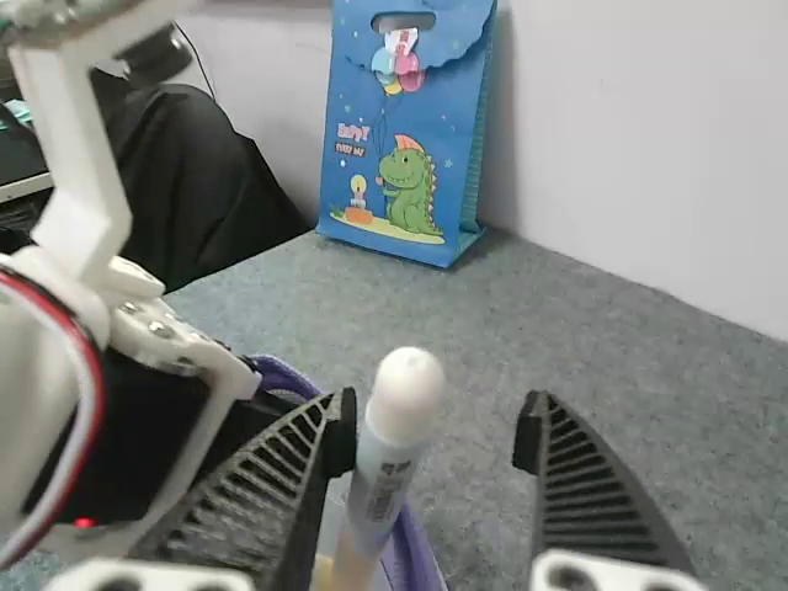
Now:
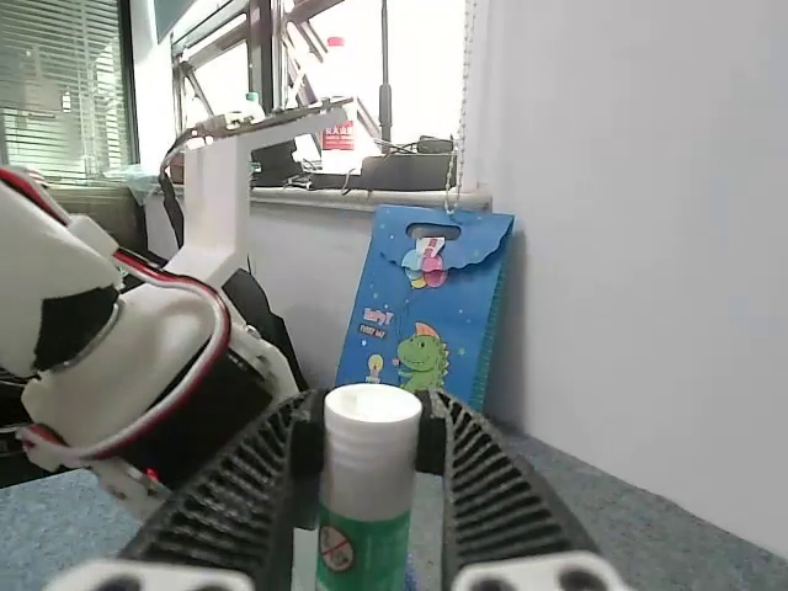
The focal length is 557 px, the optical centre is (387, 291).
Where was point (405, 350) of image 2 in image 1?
[388, 167]
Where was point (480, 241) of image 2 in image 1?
[460, 30]
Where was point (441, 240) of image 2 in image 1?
[413, 33]
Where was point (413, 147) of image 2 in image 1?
out of view
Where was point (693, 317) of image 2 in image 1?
[704, 100]
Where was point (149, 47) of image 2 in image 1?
out of view
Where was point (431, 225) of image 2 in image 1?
[400, 14]
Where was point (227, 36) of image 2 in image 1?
out of view
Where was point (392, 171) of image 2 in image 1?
out of view
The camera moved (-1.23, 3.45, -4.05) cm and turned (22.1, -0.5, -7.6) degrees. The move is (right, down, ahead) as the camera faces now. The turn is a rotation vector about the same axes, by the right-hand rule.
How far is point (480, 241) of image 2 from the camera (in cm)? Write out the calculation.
In image 1: (460, 30)
Lens distortion: small
With the camera's turn undone = (460, 30) rotated by (-22.1, 0.5, 7.6) degrees = (475, 272)
Disparity in y = 272 − 241 = 31 px
Pixels from centre = 272 − 291 = -19 px
Depth = (focal length × move down − pixels from centre × move ahead) ÷ disparity = (557 × 3.45 − (-19) × (-4.05)) ÷ 31 = (1921.65 − 76.95) ÷ 31 = 1844.7 ÷ 31 = 59.5 cm
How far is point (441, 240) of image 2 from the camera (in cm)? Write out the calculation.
In image 1: (413, 33)
Lens distortion: small
With the camera's turn undone = (413, 33) rotated by (-22.1, 0.5, 7.6) degrees = (433, 269)
Disparity in y = 269 − 240 = 29 px
Pixels from centre = 269 − 291 = -22 px
Depth = (focal length × move down − pixels from centre × move ahead) ÷ disparity = (557 × 3.45 − (-22) × (-4.05)) ÷ 29 = (1921.65 − 89.1) ÷ 29 = 1832.55 ÷ 29 = 63.2 cm
